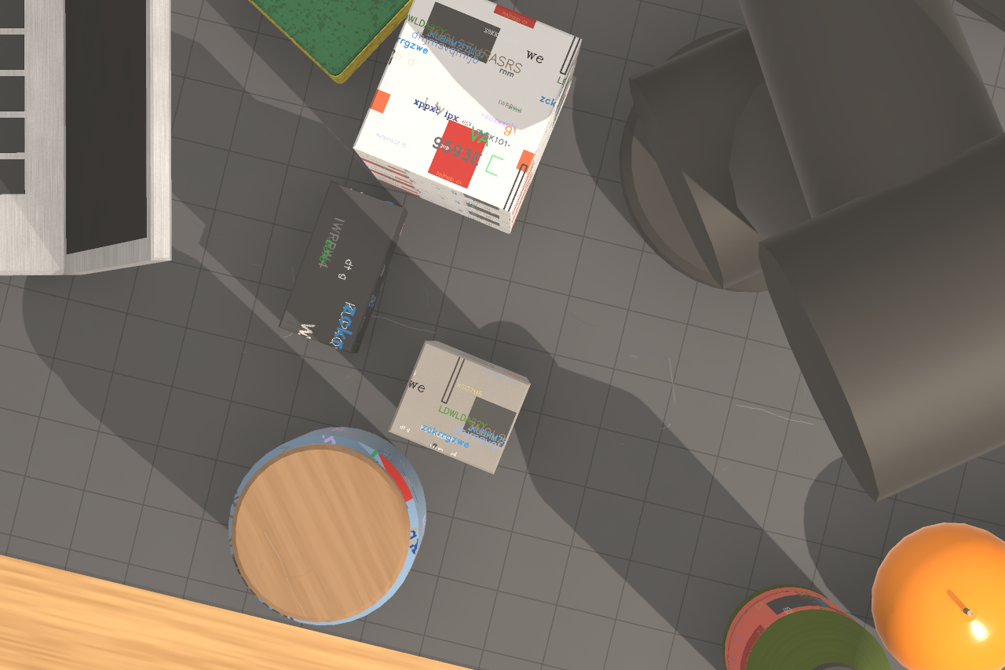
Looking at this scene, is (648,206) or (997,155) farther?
(648,206)

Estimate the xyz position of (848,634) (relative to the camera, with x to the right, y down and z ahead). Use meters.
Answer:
(0.141, 0.122, 1.033)

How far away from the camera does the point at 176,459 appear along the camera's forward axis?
1.172 metres

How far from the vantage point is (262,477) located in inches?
41.03

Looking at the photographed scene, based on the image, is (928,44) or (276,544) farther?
(276,544)

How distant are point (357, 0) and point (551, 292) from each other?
16.1 centimetres

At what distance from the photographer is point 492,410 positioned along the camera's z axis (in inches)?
38.77

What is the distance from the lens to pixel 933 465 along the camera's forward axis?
2.590 feet

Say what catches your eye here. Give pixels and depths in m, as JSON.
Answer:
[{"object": "jar", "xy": [327, 526], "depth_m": 1.042}]

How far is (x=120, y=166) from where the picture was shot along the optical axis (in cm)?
102.3

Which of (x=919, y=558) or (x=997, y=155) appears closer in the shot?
(x=997, y=155)

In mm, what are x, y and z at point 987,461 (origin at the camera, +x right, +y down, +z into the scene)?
(224, 59, 1172)

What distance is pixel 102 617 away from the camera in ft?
6.301

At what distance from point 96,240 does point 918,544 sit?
0.383m

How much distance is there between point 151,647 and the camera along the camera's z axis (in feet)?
6.300

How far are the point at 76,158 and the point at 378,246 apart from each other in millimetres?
140

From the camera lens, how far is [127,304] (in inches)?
46.16

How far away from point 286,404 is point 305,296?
2.85 inches
